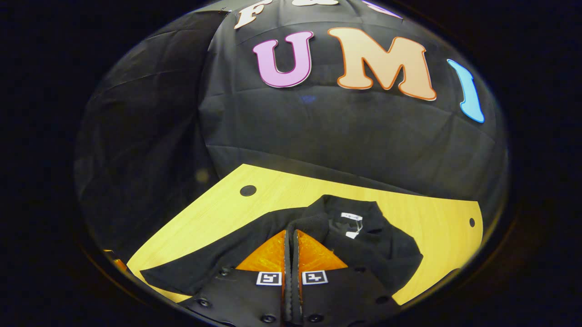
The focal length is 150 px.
In camera coordinates, the spot at column 301, row 270 has a depth of 0.074 meters.
Measured from the camera, the spot at column 275, row 273 is 0.068 meters away.
Along the camera's viewing axis, the spot at column 393, row 119 is 0.367 meters out.
The distance from the camera to the spot at column 206, row 97 comes out to 0.646 meters.
